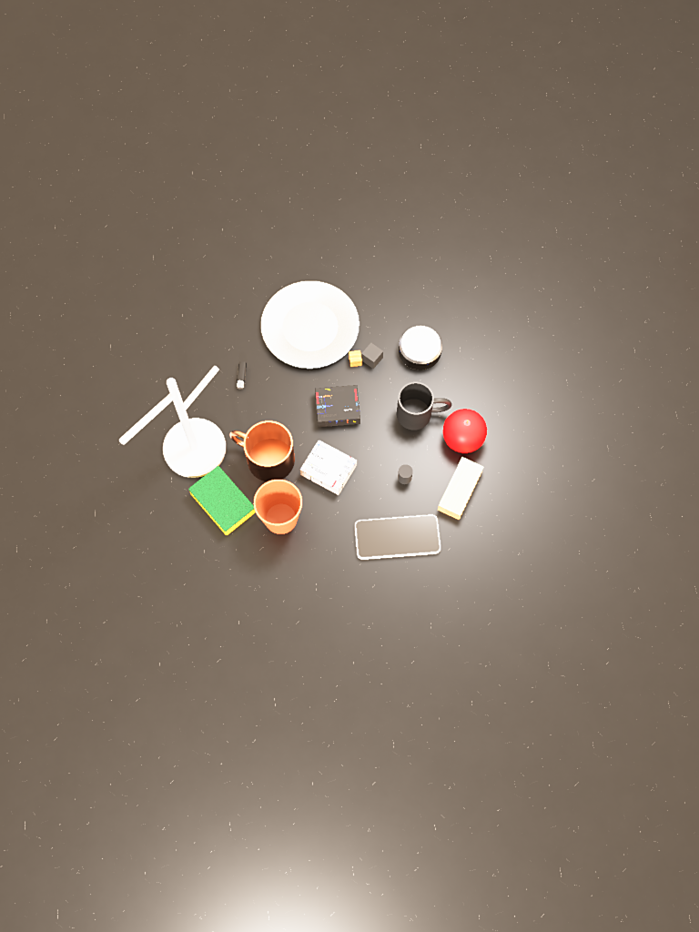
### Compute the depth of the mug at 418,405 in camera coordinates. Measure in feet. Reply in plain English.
The mug at 418,405 sits about 6.9 ft away.

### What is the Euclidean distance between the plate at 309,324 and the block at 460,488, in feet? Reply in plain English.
Approximately 1.5 ft.

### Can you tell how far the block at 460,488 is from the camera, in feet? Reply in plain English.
6.6 ft.

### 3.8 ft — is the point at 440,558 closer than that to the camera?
No.

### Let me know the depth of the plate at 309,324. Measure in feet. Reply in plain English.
Around 7.1 ft.

